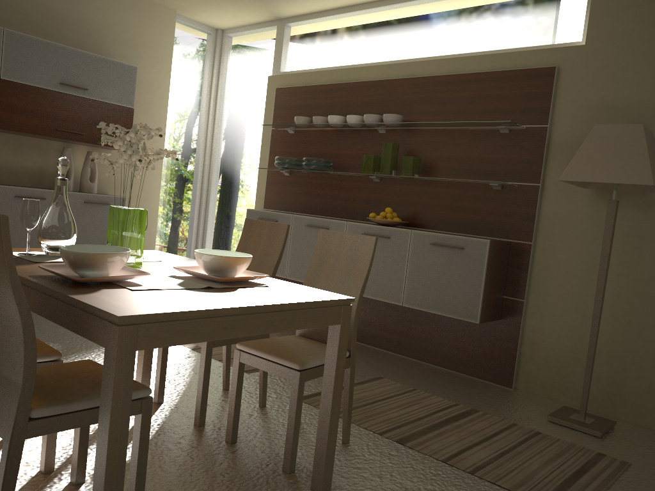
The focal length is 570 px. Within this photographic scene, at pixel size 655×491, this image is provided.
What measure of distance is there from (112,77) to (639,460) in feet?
16.3

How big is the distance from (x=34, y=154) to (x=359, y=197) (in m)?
2.92

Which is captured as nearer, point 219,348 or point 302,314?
point 302,314

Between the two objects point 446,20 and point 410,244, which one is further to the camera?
point 446,20

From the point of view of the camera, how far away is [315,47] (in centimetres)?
552

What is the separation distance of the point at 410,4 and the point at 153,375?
3.61 meters

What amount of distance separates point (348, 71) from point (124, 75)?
6.78 feet

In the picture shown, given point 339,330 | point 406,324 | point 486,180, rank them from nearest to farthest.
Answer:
point 339,330
point 486,180
point 406,324

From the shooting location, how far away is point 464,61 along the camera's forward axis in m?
4.34

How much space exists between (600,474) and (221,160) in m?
4.93

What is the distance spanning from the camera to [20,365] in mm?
1574

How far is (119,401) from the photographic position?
1519mm

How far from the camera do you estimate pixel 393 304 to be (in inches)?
184

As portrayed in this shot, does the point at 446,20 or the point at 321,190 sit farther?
the point at 321,190

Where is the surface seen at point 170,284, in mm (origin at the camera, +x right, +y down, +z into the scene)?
(-562, 141, 2032)

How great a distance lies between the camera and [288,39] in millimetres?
5768

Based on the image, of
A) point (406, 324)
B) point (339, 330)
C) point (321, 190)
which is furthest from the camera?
point (321, 190)

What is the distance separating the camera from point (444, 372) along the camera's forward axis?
4.26 meters

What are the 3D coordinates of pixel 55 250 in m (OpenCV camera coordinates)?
(-1.16, 0.02, 2.42)

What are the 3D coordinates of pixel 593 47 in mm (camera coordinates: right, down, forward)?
(1751, -1304, 3737)

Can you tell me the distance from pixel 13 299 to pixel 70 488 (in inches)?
37.0

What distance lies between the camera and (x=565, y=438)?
3167 mm

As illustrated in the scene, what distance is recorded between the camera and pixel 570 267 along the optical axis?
380 cm
